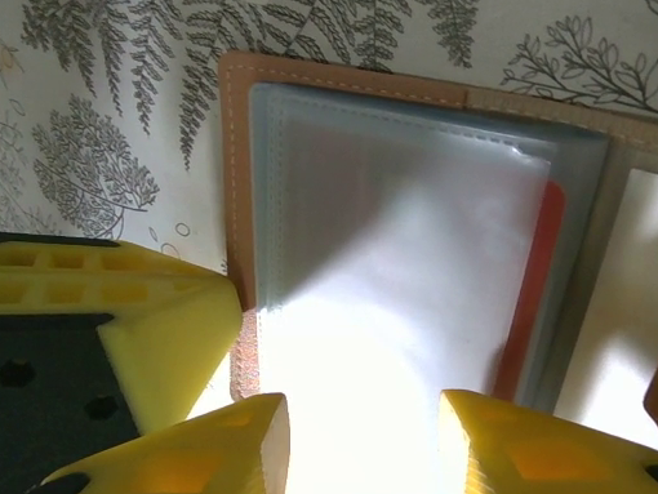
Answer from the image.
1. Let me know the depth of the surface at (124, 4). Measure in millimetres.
Estimated at 135 millimetres.
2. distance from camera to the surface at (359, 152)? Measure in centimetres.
Around 9.0 centimetres.
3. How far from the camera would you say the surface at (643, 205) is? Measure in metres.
Depth: 0.078 metres.
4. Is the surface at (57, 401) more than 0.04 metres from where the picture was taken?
Yes
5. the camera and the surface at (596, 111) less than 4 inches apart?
Yes
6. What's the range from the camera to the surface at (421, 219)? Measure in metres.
It's roughly 0.087 metres from the lens.
